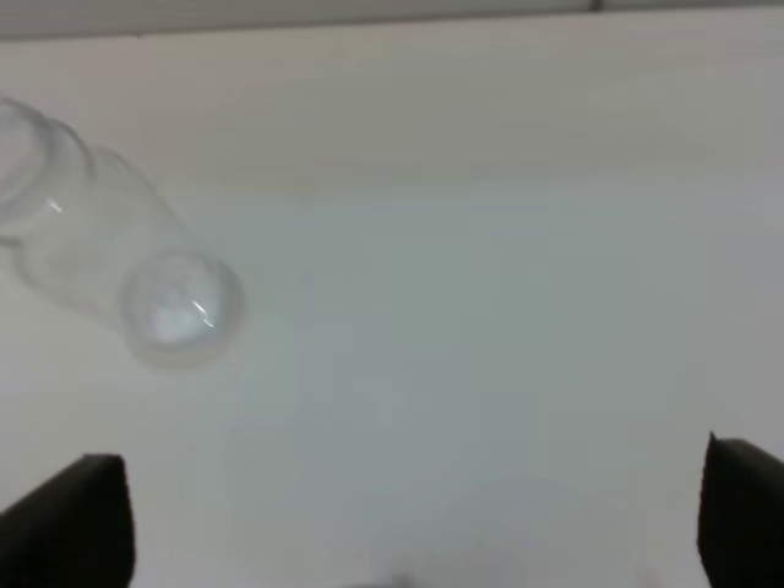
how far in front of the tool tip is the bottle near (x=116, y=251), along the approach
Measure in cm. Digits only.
30.5
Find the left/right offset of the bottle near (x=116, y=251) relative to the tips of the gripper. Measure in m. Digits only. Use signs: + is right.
-0.150
